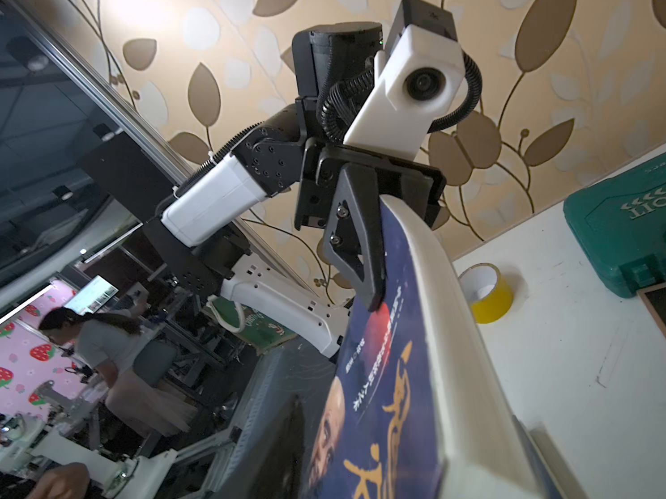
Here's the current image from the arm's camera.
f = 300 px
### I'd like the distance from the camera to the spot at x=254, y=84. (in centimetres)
64.5 cm

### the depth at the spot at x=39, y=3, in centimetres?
67.1 cm

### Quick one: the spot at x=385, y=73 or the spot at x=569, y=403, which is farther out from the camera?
The spot at x=569, y=403

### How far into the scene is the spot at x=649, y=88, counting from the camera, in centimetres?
47.7 cm

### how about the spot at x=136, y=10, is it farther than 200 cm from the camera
No

